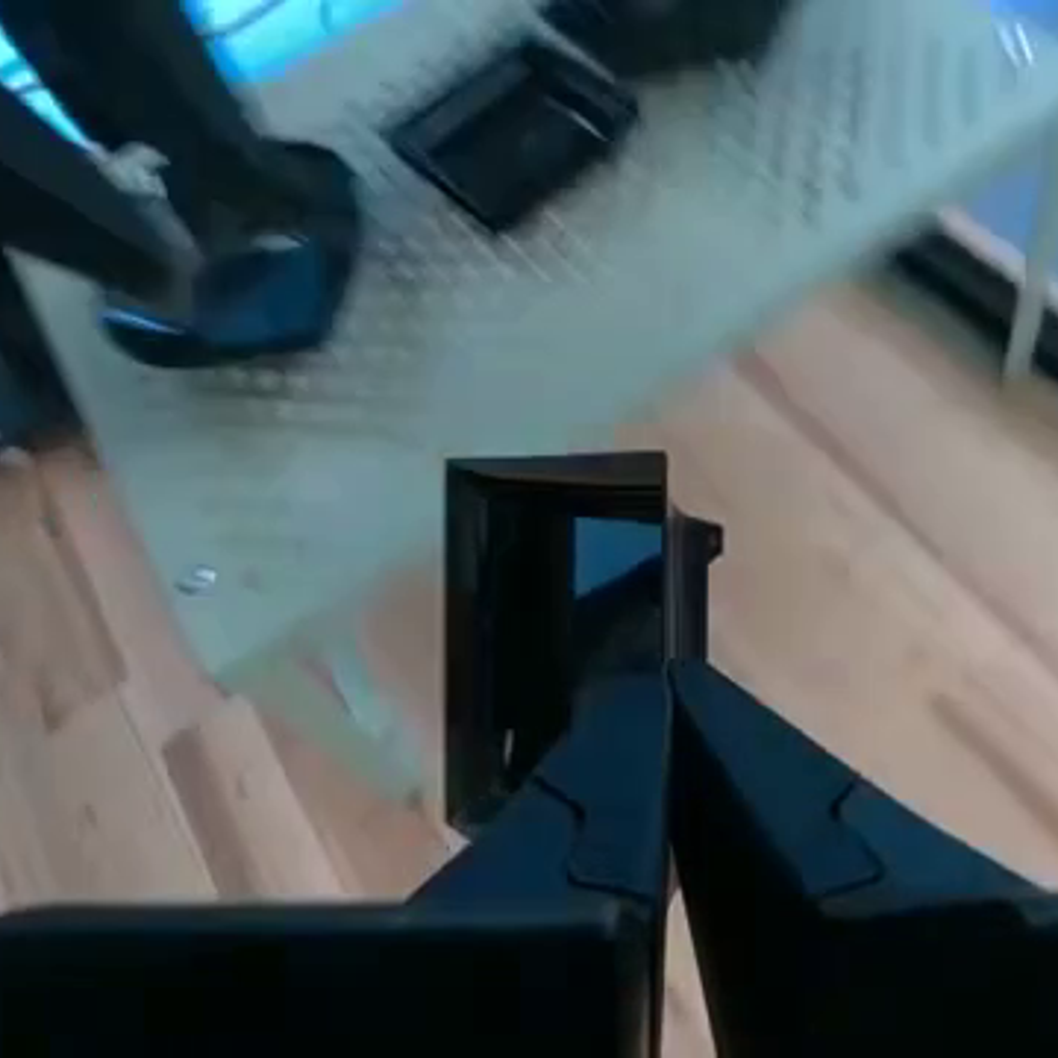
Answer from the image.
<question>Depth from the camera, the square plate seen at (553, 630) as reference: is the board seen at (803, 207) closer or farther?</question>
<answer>Farther</answer>
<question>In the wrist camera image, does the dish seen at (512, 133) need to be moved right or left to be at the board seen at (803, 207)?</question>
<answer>Right</answer>
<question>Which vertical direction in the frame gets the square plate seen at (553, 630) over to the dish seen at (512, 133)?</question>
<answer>Up</answer>
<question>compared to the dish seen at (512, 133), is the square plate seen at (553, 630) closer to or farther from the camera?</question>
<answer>Closer</answer>
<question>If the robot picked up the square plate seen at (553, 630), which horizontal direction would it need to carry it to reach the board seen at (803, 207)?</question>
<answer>Right</answer>
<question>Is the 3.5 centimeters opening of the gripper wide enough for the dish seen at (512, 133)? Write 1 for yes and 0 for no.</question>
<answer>0</answer>
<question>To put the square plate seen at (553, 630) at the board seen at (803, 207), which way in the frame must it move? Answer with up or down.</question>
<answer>Up</answer>
